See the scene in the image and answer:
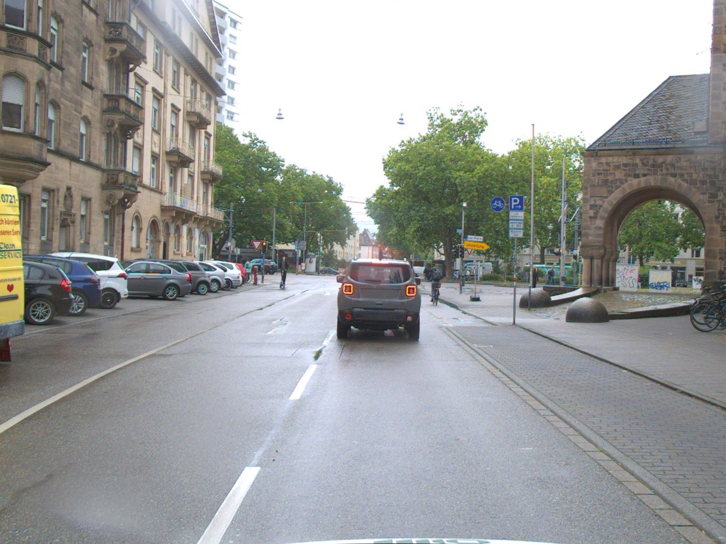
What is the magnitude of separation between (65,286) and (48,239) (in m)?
16.7

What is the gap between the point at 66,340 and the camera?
14235mm

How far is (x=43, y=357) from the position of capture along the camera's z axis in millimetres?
11676

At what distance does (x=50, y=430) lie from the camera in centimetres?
655

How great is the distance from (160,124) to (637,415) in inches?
1781

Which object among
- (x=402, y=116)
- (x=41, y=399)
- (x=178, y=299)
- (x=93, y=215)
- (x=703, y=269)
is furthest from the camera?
(x=402, y=116)

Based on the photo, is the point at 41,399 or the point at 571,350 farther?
the point at 571,350

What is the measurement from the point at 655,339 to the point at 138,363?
10.6m

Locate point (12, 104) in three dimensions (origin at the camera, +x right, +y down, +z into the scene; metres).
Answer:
(-13.02, -5.96, 27.80)

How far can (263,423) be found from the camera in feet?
22.8

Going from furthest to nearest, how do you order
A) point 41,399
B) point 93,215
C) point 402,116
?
1. point 402,116
2. point 93,215
3. point 41,399

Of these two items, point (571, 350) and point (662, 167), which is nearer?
point (571, 350)

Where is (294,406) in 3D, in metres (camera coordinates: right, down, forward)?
(-0.73, 1.38, 7.89)

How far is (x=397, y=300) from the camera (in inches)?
593

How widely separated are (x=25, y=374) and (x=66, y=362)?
5.11 feet

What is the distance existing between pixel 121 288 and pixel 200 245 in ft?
128

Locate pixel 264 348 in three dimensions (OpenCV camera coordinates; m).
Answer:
(-1.80, 1.33, 13.51)

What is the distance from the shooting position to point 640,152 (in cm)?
3288

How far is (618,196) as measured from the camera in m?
33.4

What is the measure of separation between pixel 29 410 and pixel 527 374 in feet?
21.4

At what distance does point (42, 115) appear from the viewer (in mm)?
29144

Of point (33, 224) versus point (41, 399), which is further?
point (33, 224)

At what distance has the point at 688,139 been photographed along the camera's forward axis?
32296 mm
